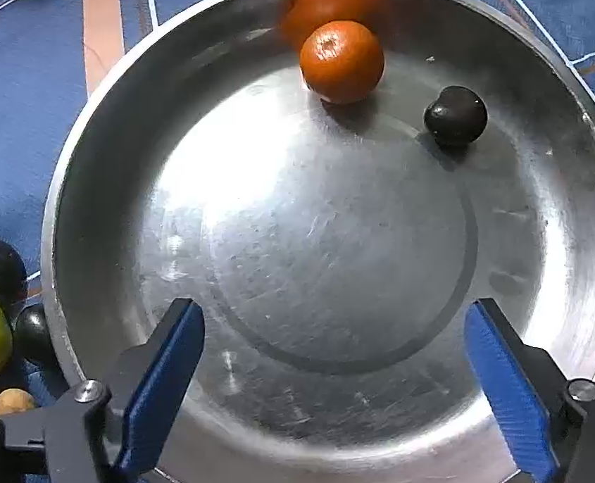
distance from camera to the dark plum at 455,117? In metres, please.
0.164 m.
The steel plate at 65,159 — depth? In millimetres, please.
162 mm.
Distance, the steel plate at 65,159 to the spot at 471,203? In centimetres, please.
17.4 cm.
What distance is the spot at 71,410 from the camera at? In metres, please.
0.070 m.
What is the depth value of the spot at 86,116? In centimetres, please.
16.6 cm.
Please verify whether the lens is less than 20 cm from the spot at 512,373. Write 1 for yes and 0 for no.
1
